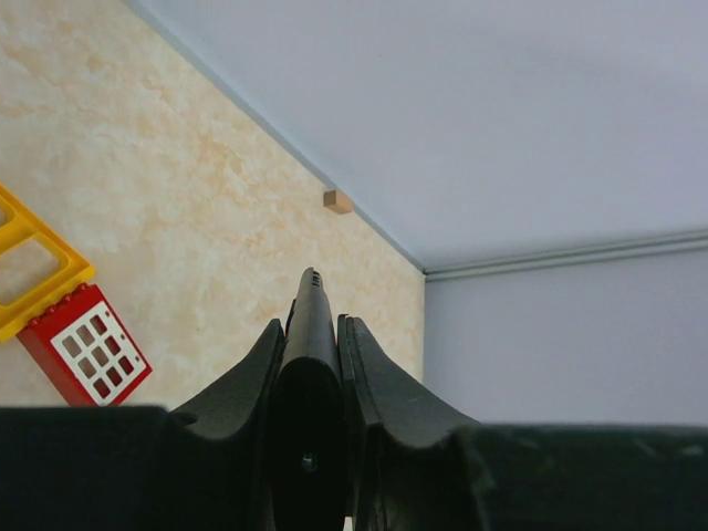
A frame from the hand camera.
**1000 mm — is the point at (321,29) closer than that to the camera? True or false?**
True

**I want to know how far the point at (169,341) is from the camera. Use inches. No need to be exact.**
19 in

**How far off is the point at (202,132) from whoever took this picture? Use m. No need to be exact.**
0.57 m

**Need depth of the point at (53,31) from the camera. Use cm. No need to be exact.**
41 cm

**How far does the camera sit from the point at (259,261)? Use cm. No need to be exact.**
63 cm

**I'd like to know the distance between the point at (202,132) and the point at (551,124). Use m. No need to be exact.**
0.47 m

